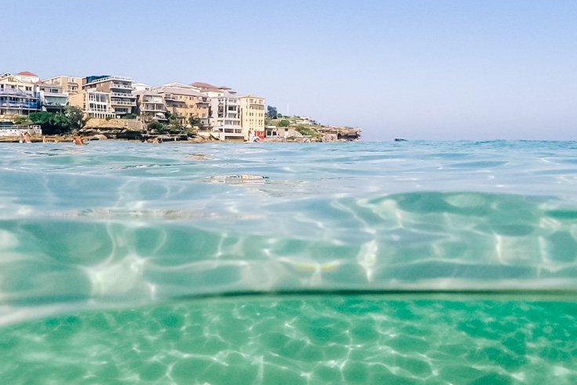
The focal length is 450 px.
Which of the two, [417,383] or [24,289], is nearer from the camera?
[417,383]

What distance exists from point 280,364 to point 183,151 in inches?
825

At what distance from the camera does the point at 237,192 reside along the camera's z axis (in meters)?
8.47

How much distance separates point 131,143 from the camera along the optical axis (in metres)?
49.8

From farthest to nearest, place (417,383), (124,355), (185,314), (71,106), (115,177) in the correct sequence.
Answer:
(71,106) → (115,177) → (185,314) → (124,355) → (417,383)

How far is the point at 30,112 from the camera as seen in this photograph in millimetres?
73645

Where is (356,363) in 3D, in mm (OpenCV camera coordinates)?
(625, 1572, 4065)

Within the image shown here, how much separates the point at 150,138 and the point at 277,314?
219ft

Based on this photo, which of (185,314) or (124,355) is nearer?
(124,355)

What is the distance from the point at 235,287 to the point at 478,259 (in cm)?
365

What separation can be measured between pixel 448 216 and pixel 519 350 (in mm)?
3151

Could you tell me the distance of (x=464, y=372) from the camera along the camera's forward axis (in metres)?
3.83

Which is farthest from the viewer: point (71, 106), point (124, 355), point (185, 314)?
point (71, 106)

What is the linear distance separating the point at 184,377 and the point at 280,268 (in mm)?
2781

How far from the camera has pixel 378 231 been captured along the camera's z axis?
6.86 meters

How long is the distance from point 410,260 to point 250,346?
3.03 meters

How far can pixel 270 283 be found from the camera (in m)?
6.50

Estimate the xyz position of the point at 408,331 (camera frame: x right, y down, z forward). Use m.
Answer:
(1.33, 1.53, 4.84)

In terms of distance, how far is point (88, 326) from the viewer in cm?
526

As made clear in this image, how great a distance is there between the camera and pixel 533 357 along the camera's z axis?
4070mm

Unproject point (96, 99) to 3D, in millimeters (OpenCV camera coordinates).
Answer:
(-32457, -15699, 77807)

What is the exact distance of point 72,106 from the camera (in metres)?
75.8

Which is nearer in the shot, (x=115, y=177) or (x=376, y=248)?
(x=376, y=248)
